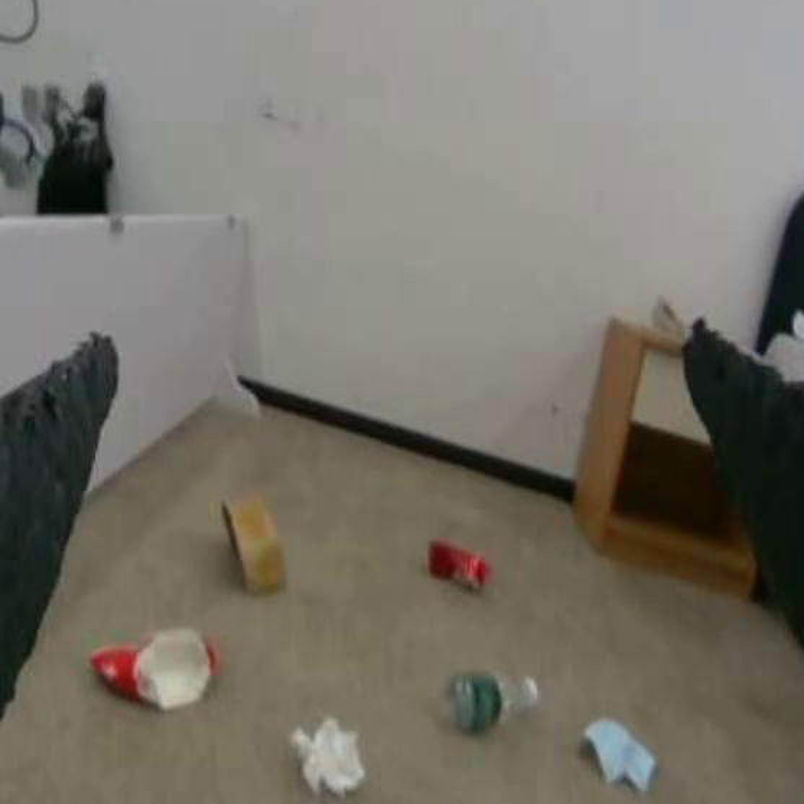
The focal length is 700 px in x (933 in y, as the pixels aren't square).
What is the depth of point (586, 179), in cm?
197.9
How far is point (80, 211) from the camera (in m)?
2.04
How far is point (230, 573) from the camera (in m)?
1.26
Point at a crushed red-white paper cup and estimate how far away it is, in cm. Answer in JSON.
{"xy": [166, 671], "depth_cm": 93.2}
